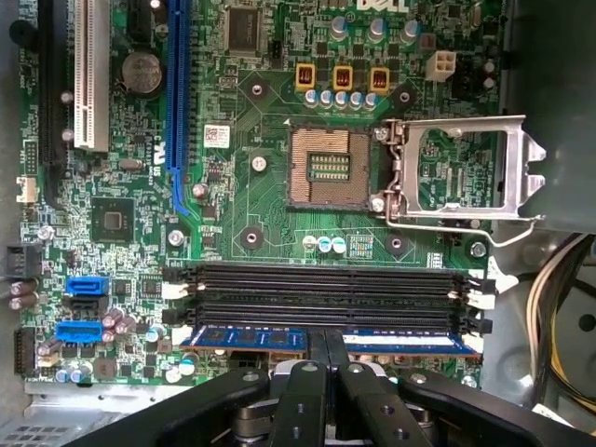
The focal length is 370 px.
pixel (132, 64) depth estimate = 7.0 in.
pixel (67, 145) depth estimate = 7.2 in.
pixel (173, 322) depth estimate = 6.8 in.
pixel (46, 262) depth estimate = 7.4 in.
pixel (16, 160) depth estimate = 7.2 in.
